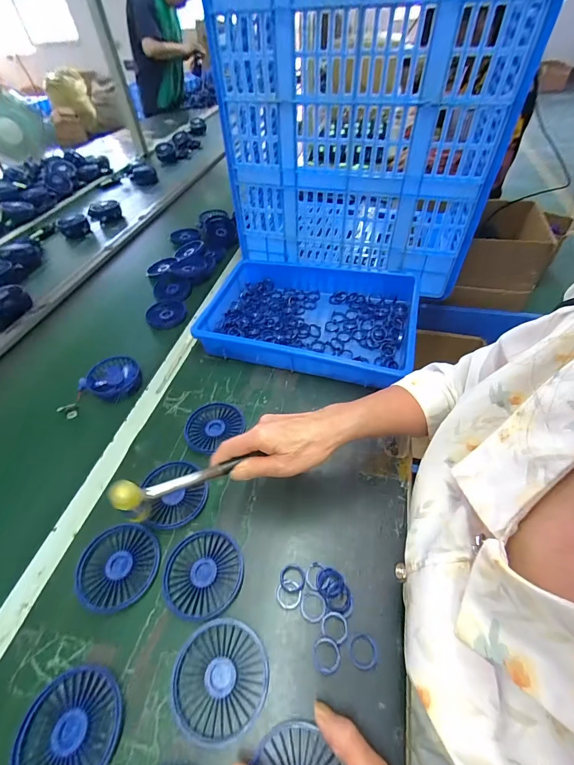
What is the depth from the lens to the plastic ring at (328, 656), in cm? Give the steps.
Edges: (327, 637), (327, 676)
Actual span parallel to the image plane ~ 3.9 cm
Span in the image = 676 - 637 = 39 px
Focal length ~ 340 px
Depth = focal length * actual span / span in the image = 340 * 3.9 / 39 = 34.0 cm
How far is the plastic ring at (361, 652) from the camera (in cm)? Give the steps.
Edges: (363, 633), (363, 671)
Actual span parallel to the image plane ~ 3.7 cm
Span in the image = 671 - 633 = 38 px
Depth = focal length * actual span / span in the image = 340 * 3.7 / 38 = 33.1 cm
